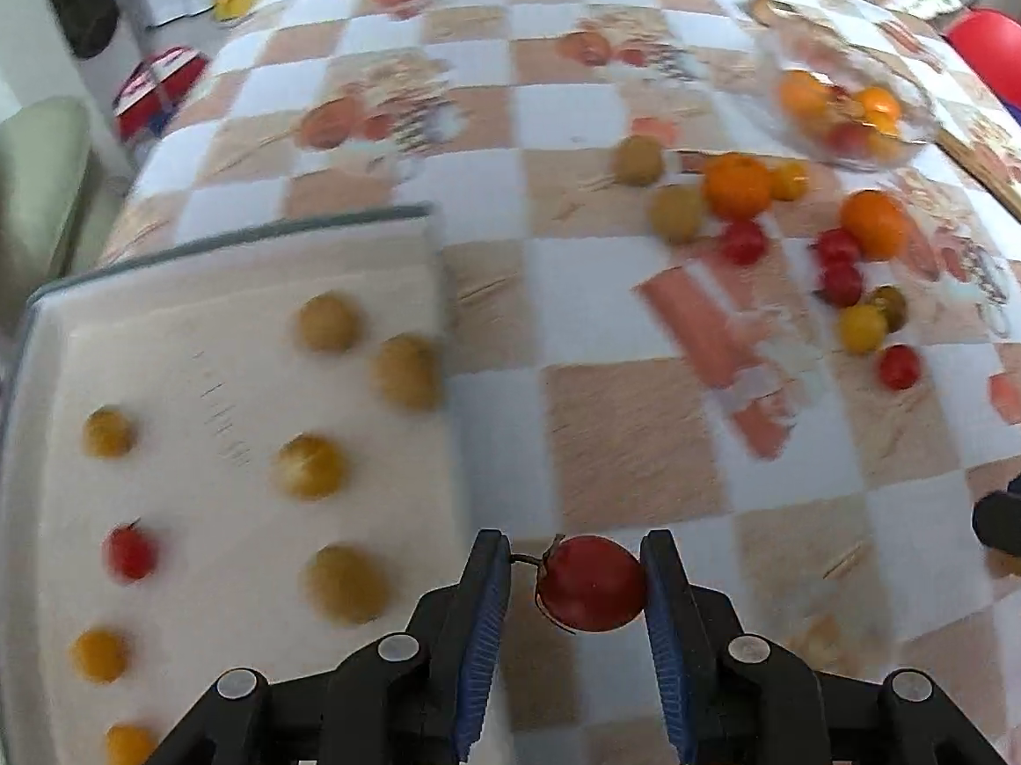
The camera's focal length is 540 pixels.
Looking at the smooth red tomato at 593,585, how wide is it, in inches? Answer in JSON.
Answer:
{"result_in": 1}
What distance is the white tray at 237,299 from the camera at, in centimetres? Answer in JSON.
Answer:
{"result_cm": 20}
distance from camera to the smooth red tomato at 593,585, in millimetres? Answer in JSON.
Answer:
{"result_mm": 109}
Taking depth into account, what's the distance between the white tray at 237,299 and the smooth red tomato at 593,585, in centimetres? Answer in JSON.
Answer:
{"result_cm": 20}
